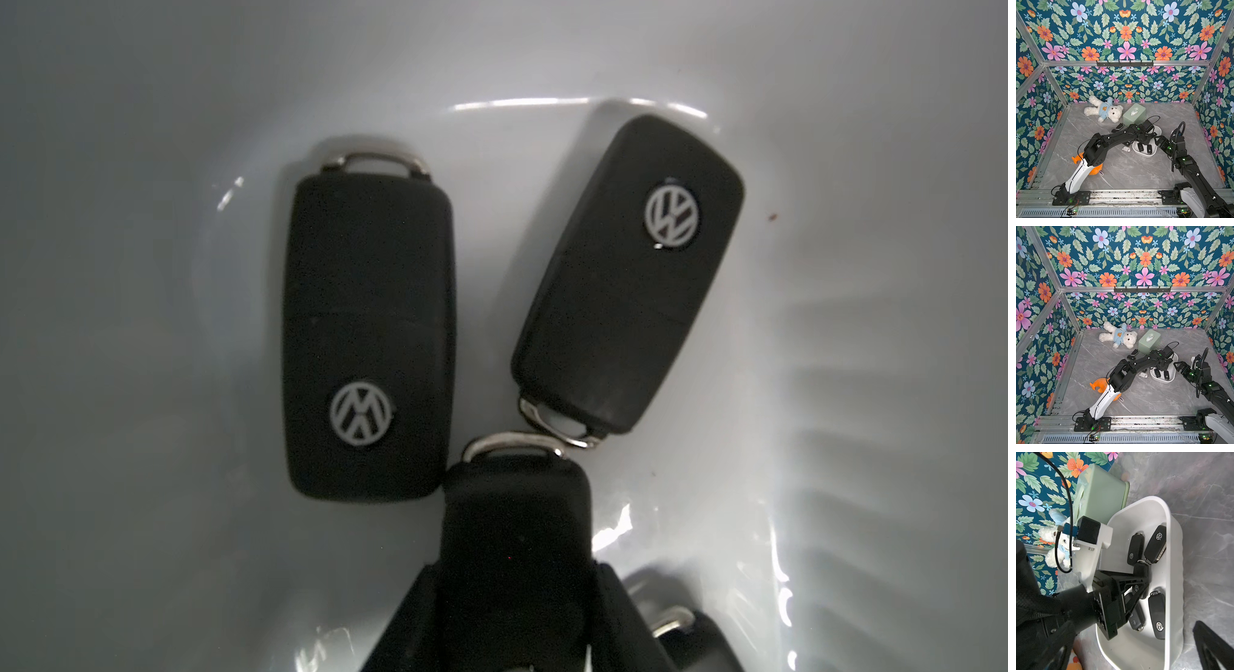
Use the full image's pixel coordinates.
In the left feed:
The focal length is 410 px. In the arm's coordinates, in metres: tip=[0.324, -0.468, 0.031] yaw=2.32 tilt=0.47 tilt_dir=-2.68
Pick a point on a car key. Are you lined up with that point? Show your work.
Car key: pixel (518, 511)
Where the gripper would land: (522, 583)
Error right in the picture: about -0.003 m
Error up in the picture: about 0.022 m
Picture right, in the arm's axes = (cos(yaw), sin(yaw)) = (cos(2.32), sin(2.32)) = (-0.681, 0.732)
Picture up, in the arm's axes = (-sin(yaw), cos(yaw)) = (-0.732, -0.681)
Move = error right * picture right + error up * picture up = -0.003 * (-0.681, 0.732) + 0.022 * (-0.732, -0.681) = (-0.014, -0.017) m
New position = tip + move = (0.324, -0.468) + (-0.014, -0.017) = (0.310, -0.485) m
Length of the move = sqrt((-0.014)^2 + (-0.017)^2) = 0.022 m
Lined up (within 0.02 m)? 0.022 >= 0.02, so no
